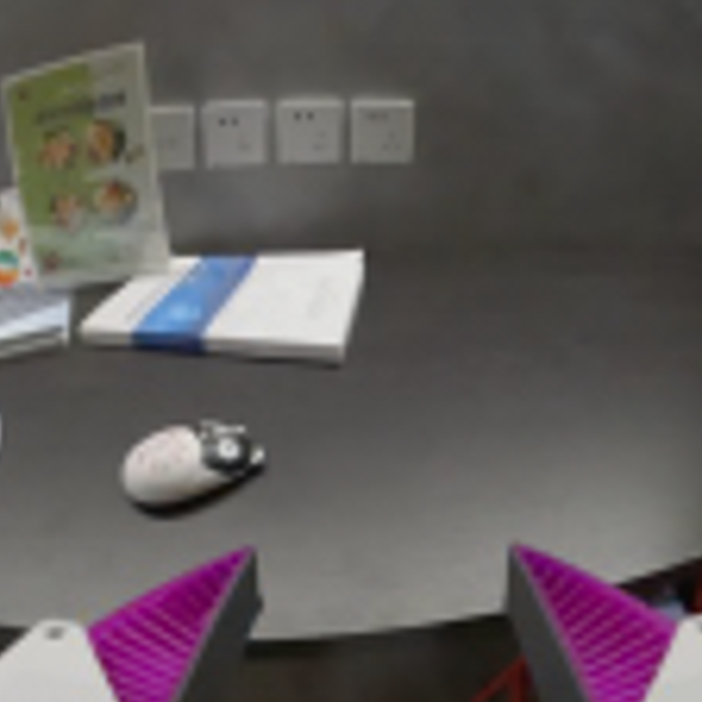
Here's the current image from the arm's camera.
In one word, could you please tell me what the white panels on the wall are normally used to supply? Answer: Electricity
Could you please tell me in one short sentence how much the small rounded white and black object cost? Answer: The photo can't tell me how much it cost.
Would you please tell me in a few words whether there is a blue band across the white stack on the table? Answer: Yes, there is.
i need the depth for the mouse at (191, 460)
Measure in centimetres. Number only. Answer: 36.4
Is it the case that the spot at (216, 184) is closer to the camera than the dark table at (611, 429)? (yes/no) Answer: No.
